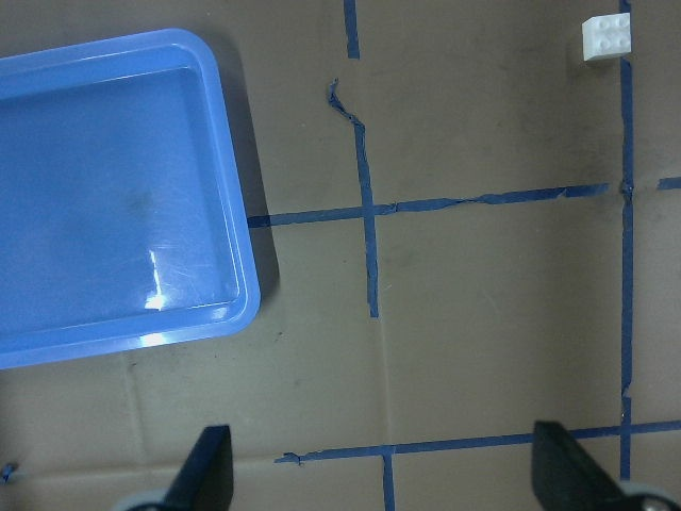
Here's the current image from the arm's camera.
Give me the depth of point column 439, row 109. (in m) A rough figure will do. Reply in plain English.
In camera coordinates, point column 439, row 109 has a depth of 0.44 meters.
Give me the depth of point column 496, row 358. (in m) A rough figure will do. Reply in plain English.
In camera coordinates, point column 496, row 358 has a depth of 0.48 meters.
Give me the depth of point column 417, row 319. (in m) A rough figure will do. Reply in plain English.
In camera coordinates, point column 417, row 319 has a depth of 0.47 meters.
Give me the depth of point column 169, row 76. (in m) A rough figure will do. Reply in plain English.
In camera coordinates, point column 169, row 76 has a depth of 0.44 meters.
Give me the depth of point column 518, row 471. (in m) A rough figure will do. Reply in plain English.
In camera coordinates, point column 518, row 471 has a depth of 0.50 meters.
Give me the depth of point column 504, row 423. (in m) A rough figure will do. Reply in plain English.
In camera coordinates, point column 504, row 423 has a depth of 0.49 meters.
